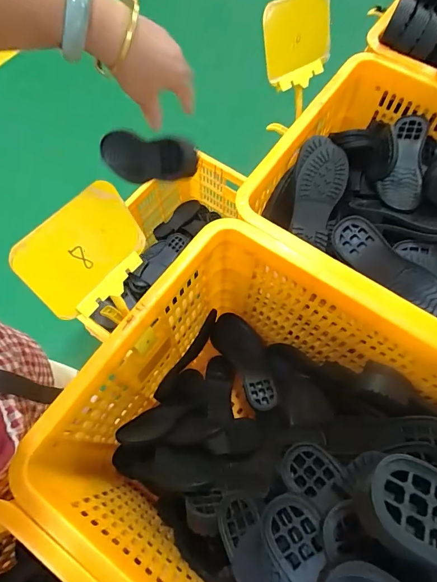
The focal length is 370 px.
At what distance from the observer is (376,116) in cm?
74.2

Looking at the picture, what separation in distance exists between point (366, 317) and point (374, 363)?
0.395 ft

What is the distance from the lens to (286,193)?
2.019ft

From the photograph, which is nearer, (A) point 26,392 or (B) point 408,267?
(A) point 26,392

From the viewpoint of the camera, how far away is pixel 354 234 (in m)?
0.548

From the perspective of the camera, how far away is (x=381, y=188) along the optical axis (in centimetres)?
63.7

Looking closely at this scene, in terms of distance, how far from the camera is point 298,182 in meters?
0.598

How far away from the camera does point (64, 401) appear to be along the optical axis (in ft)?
1.354

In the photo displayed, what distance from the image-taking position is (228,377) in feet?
2.507

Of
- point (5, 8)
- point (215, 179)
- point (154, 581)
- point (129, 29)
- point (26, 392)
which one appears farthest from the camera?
point (215, 179)

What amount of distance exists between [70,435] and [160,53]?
1.480 ft

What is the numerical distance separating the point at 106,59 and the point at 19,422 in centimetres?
37.7

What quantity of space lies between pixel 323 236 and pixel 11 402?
478mm

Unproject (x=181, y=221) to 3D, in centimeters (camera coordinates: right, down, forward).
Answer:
(-12.8, -23.8, 127.4)

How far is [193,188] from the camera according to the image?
1.270 m

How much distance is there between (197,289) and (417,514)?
412 millimetres

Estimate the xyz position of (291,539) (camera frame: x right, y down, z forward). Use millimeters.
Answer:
(69, 233, 341)

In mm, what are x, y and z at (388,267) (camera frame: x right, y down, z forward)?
(248, -35, 544)

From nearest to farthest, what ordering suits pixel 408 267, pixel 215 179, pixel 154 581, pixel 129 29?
pixel 129 29 → pixel 154 581 → pixel 408 267 → pixel 215 179

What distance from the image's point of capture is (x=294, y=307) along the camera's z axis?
1.945ft

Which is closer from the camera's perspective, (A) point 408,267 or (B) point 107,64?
(B) point 107,64

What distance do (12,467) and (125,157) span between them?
0.441m

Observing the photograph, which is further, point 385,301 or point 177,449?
point 177,449
